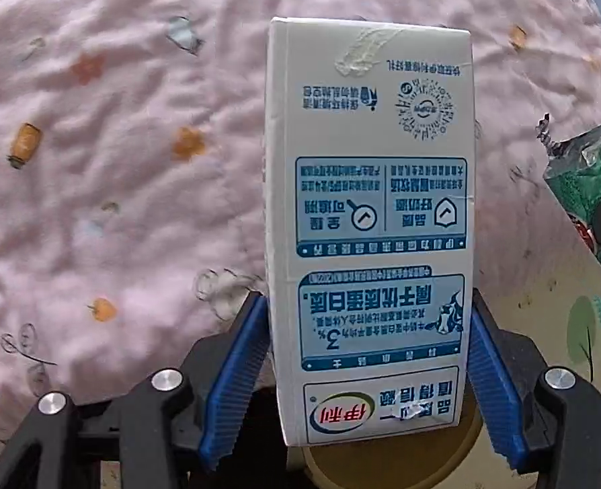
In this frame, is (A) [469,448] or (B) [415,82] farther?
(A) [469,448]

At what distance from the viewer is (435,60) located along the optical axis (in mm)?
89

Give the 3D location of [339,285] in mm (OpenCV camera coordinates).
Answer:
(9, 10, 96)

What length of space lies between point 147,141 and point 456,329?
166 mm

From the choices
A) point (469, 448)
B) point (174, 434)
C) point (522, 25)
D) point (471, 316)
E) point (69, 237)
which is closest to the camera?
point (174, 434)

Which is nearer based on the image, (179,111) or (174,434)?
(174,434)

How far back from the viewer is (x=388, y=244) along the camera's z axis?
9.5cm

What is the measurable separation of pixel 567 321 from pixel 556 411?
1.09m

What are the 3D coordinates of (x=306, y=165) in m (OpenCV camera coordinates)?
(0.001, -0.018, 0.091)

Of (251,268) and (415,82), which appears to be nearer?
(415,82)

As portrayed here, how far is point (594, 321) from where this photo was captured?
95.9 centimetres

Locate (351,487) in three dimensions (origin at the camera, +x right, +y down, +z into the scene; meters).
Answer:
(0.060, 0.355, 0.523)

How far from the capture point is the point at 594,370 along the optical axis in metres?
0.97

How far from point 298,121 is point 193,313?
0.448 feet

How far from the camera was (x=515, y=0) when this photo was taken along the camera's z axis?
0.24 metres

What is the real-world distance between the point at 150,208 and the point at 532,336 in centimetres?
97.9

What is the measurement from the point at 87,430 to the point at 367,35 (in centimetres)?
10.8

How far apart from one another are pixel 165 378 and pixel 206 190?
0.431 feet

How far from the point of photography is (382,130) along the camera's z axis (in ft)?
0.30

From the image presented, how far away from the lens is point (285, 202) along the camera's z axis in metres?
0.09

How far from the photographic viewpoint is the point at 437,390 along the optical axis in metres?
0.10

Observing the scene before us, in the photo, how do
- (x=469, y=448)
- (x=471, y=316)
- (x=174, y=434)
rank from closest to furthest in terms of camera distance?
(x=174, y=434) → (x=471, y=316) → (x=469, y=448)

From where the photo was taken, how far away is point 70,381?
0.593 feet
